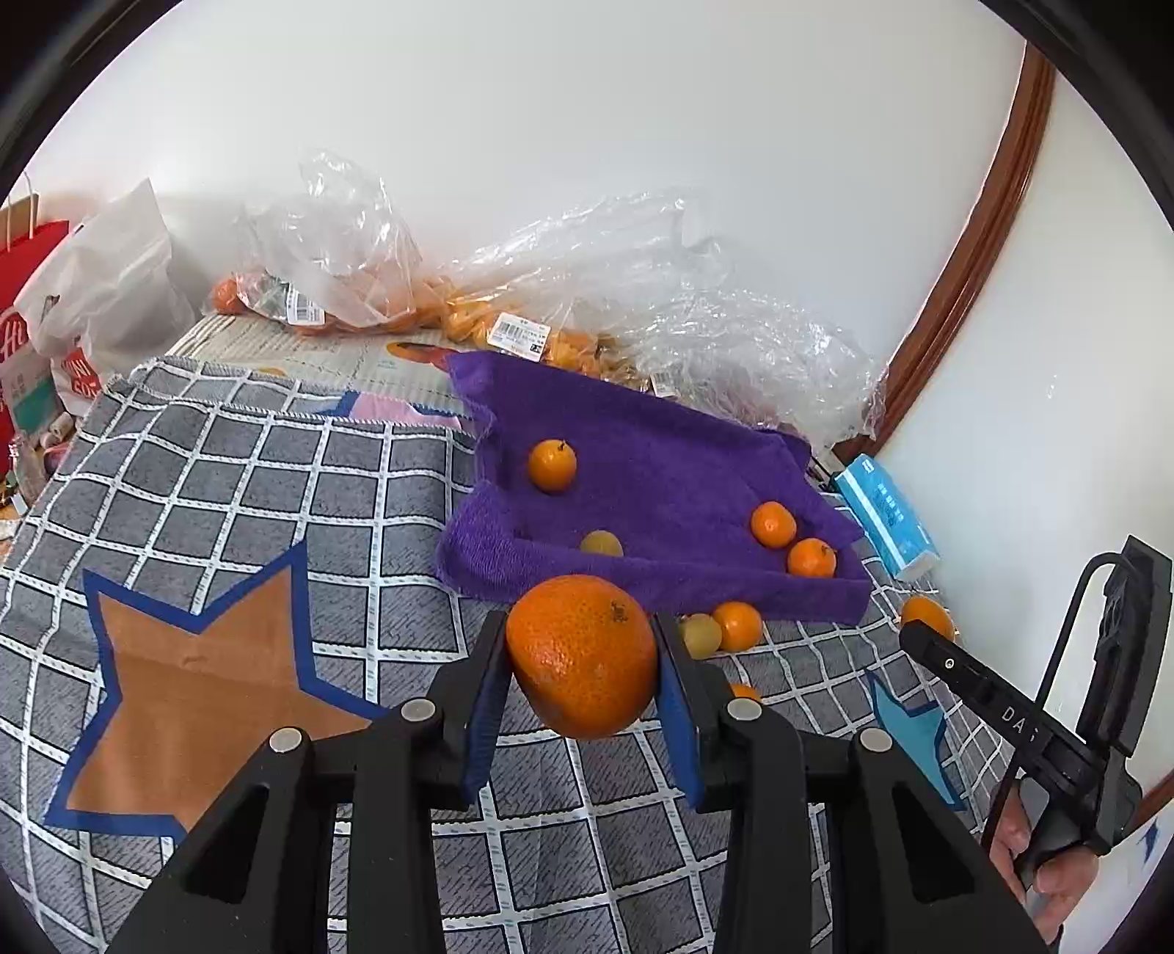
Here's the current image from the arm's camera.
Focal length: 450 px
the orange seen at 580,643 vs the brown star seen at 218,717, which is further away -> The brown star
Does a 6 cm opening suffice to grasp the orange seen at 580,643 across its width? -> Yep
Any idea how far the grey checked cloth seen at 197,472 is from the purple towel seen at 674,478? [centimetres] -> Approximately 35.0 cm
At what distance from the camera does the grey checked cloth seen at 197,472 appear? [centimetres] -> Approximately 18.8 cm
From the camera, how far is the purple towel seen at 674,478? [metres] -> Approximately 0.373 m
